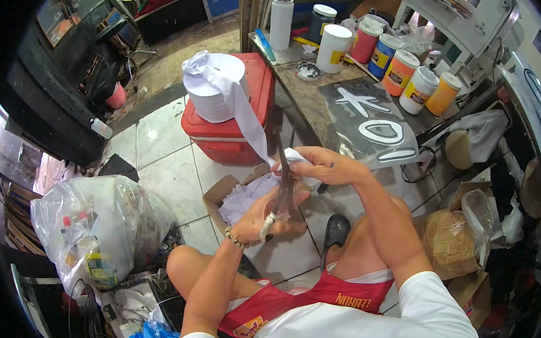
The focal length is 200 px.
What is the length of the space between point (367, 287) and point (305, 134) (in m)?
0.765

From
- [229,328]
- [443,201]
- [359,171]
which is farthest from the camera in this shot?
[443,201]

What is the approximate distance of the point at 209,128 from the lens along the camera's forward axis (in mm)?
629

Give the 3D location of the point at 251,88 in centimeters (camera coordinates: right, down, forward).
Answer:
(-7.6, -30.3, 68.8)

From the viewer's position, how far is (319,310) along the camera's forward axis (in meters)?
0.328

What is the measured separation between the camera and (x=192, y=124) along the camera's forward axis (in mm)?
648

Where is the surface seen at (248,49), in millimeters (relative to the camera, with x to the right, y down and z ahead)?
(-163, -796, 1118)

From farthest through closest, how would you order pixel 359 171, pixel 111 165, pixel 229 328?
pixel 111 165
pixel 229 328
pixel 359 171

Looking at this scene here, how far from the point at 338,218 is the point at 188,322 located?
2.245 feet

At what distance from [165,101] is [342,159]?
123.4 cm

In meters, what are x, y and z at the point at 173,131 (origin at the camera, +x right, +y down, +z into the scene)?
(-0.576, -0.218, 1.028)

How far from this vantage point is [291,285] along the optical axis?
0.692 m

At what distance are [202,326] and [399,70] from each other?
0.890 m

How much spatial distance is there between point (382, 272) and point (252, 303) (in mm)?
338

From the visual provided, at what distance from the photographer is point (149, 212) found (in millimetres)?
672

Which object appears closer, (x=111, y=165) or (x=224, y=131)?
(x=224, y=131)

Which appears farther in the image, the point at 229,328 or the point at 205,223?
the point at 205,223

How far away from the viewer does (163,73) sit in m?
1.312

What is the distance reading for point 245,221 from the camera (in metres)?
0.352

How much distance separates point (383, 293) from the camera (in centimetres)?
36.4

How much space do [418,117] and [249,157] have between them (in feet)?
2.259

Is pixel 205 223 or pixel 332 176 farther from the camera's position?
pixel 205 223

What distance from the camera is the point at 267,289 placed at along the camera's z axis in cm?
47.9
